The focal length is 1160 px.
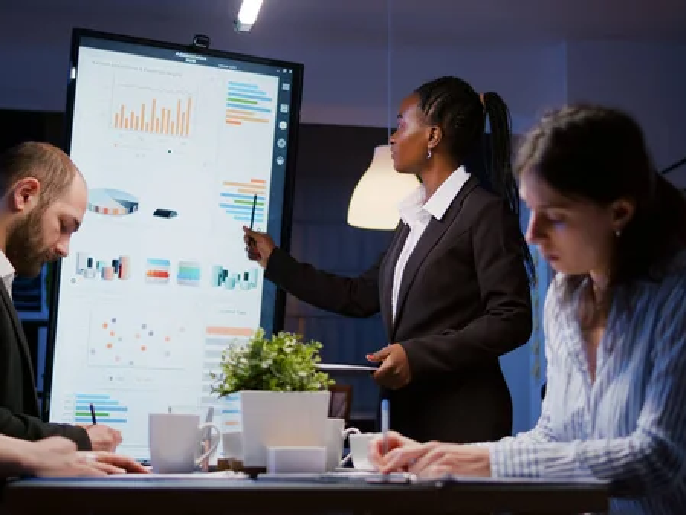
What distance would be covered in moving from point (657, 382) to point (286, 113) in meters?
2.12

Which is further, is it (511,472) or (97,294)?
(97,294)

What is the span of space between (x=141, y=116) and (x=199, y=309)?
1.87ft

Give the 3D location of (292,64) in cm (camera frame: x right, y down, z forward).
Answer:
(-15, -58, 352)

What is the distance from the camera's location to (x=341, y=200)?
1065cm

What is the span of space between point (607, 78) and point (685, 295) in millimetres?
5550

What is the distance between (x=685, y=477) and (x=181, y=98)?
213 cm

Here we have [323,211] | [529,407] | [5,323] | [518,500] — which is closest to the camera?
[518,500]

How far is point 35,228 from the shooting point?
96.2 inches

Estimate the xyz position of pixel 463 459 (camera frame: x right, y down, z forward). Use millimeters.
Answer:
(161, 270, 1550)

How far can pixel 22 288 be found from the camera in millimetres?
8615

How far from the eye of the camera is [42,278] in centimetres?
839

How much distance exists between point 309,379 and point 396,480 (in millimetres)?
331

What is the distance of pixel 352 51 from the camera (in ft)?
22.7

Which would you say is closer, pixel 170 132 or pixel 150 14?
pixel 170 132

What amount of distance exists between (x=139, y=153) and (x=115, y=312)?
45 centimetres

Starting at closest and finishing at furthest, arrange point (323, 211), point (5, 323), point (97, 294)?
point (5, 323), point (97, 294), point (323, 211)

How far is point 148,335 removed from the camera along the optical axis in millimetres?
3257

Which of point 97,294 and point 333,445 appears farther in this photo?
point 97,294

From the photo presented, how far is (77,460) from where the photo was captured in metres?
1.60

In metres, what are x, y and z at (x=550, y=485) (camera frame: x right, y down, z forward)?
(0.24, 0.26, 1.33)

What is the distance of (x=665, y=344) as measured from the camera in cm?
157

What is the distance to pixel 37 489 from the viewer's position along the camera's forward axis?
1297 millimetres
